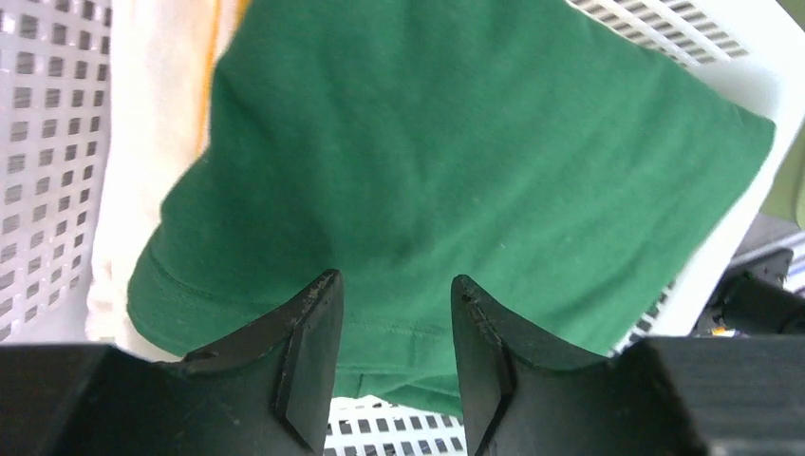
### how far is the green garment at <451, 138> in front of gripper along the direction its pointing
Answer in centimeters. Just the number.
2.8

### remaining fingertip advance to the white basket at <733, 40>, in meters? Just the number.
0.109

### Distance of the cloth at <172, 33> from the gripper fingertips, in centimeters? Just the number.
12.6

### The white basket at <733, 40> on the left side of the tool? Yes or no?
No.

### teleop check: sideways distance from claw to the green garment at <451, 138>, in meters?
0.019 right

